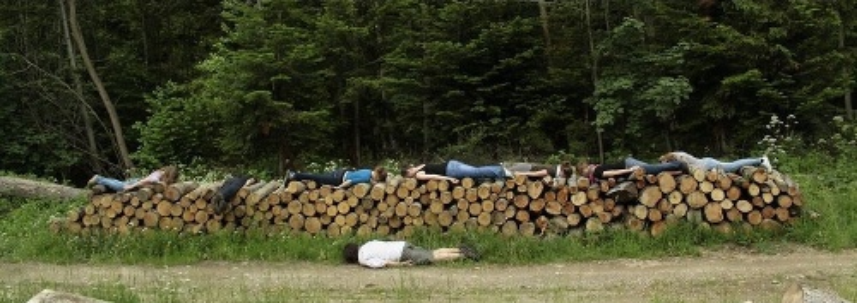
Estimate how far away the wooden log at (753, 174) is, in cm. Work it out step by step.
Endpoints: (741, 169), (767, 178)
Real span ≈ 35.2 cm
Span in the image = √((767 - 741)² + (178 - 169)²) = 28 px
Focal length ≈ 830 px
Distance = focal length × real span / span in the image = 830 × 35.2 / 28 = 1043.4 cm
